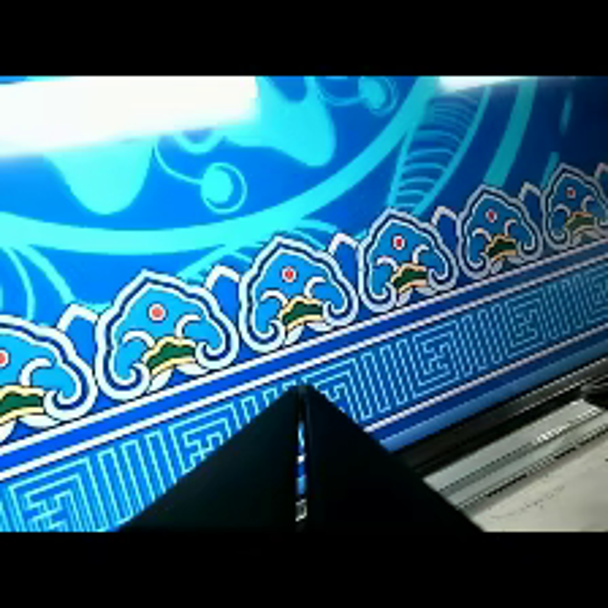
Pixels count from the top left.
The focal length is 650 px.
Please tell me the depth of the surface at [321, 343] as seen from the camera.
477 millimetres.
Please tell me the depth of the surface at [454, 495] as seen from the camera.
506 millimetres.
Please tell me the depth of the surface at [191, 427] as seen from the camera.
430 millimetres.
